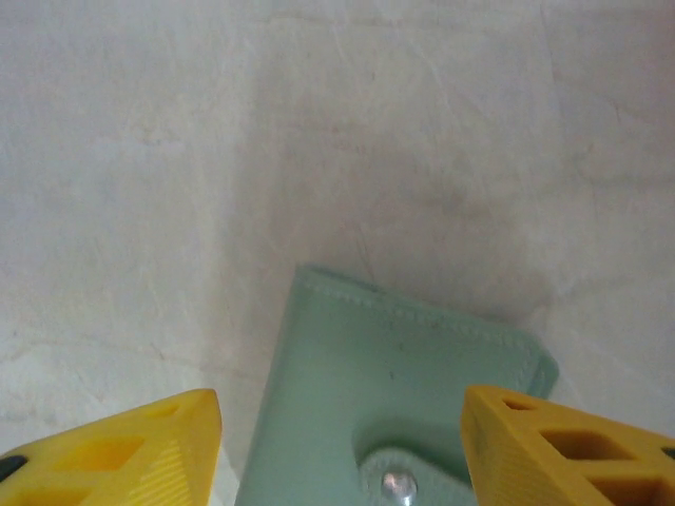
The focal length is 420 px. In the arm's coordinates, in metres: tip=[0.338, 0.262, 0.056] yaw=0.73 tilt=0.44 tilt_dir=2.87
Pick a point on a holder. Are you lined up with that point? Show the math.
Holder: pixel (359, 412)
Where the gripper would land: (363, 365)
Gap right in the picture ≈ 0.000 m
Gap up in the picture ≈ -0.012 m
Picture right, in the arm's axes = (cos(yaw), sin(yaw)) = (cos(0.73), sin(0.73)) = (0.745, 0.667)
Picture up, in the arm's axes = (-sin(yaw), cos(yaw)) = (-0.667, 0.745)
Move = gap right × picture right + gap up × picture up = 0.000 × (0.745, 0.667) + (-0.012) × (-0.667, 0.745) = (0.008, -0.009) m
Target = tip + move = (0.338, 0.262) + (0.008, -0.009) = (0.346, 0.253) m
Length of the move = √(0.008² + (-0.009)²) = 0.012 m
Lined up (within 0.02 m)? 0.012 < 0.02, so yes
